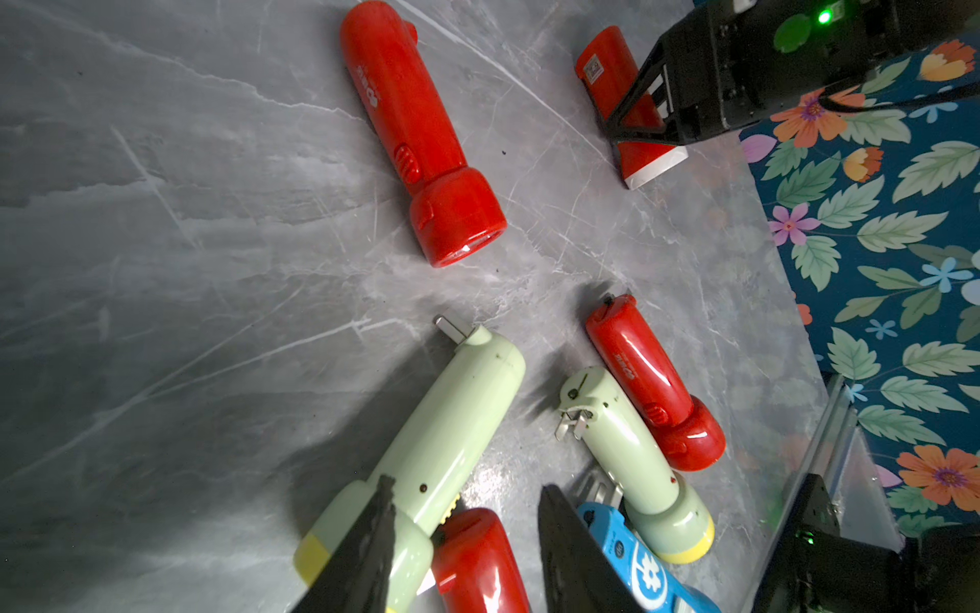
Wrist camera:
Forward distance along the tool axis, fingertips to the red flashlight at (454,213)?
About 3.9 inches
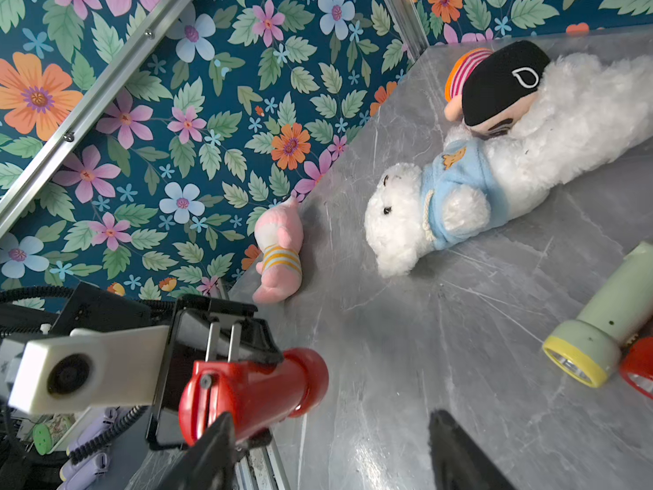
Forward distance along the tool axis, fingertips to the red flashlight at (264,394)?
About 1.9 inches
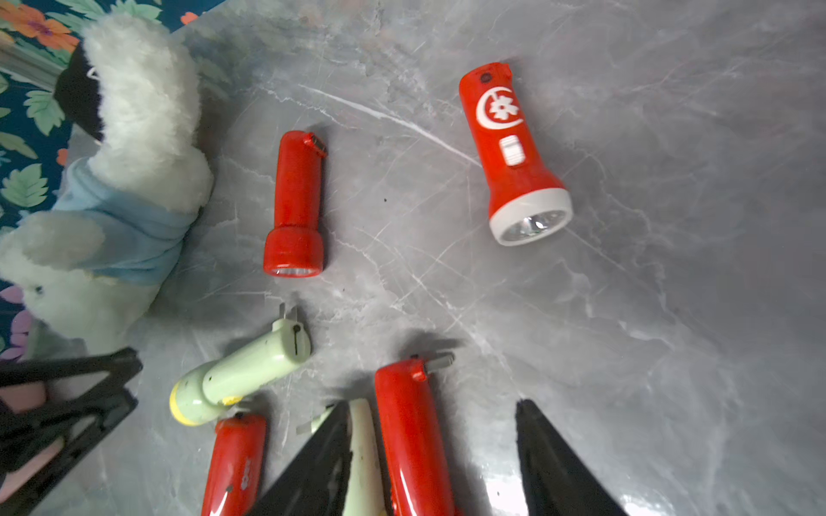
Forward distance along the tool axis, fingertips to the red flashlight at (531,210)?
About 3.7 inches
